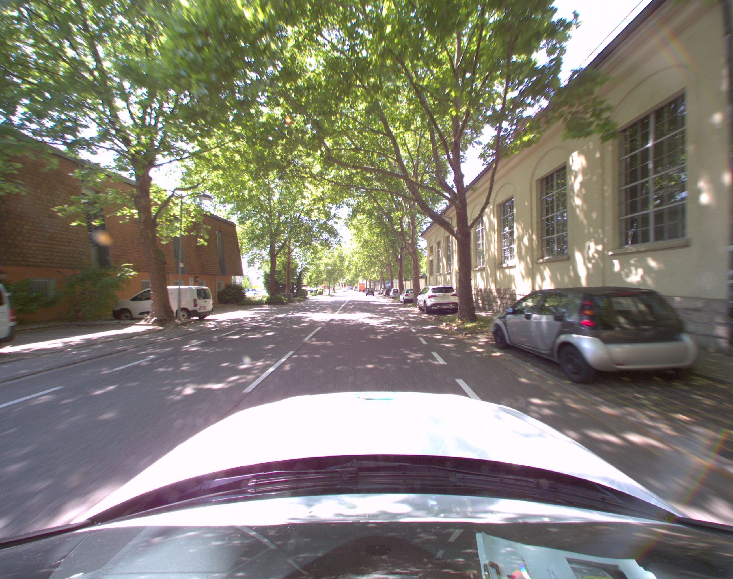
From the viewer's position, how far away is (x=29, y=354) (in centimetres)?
715

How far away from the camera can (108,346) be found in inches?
314

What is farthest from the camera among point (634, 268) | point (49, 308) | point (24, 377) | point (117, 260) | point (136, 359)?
point (117, 260)

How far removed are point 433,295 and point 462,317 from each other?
4.60m

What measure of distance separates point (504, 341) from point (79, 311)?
17748mm

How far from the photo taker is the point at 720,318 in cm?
530

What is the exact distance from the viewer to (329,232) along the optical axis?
29.6 m

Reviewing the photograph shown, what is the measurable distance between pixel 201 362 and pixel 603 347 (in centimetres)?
743

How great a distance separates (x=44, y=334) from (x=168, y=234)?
597 centimetres

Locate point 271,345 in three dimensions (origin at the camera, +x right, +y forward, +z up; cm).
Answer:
(-272, 749, -157)

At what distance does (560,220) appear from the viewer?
10.3 m

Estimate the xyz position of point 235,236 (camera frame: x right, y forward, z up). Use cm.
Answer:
(-1405, 2829, 520)

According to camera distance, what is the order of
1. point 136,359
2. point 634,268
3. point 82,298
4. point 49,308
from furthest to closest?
point 82,298 → point 49,308 → point 634,268 → point 136,359

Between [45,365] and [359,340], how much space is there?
7.12m

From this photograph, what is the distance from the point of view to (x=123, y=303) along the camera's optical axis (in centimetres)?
1351

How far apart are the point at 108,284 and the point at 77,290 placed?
3.84ft

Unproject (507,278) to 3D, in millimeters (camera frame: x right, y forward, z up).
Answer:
(6924, 13958, 467)

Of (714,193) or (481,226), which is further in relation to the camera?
(481,226)

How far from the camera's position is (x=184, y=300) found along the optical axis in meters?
13.6

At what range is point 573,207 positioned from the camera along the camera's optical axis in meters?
9.17

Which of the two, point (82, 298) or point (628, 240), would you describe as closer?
point (628, 240)

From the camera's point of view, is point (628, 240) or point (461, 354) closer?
point (461, 354)

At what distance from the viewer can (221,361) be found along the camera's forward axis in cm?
605
